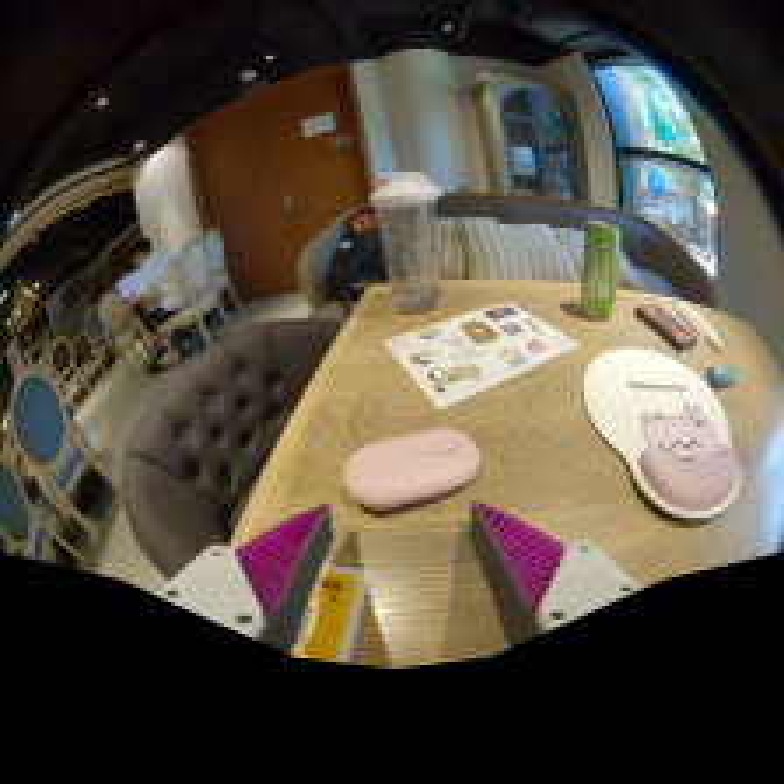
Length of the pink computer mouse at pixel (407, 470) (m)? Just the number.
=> 0.100
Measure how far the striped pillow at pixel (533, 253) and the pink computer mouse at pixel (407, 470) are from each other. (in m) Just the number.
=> 1.134
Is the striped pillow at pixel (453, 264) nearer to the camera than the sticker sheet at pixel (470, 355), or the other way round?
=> sticker sheet
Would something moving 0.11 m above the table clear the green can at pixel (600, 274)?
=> No
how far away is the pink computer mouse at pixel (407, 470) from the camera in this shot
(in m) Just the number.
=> 0.221
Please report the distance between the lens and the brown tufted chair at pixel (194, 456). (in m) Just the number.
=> 0.490
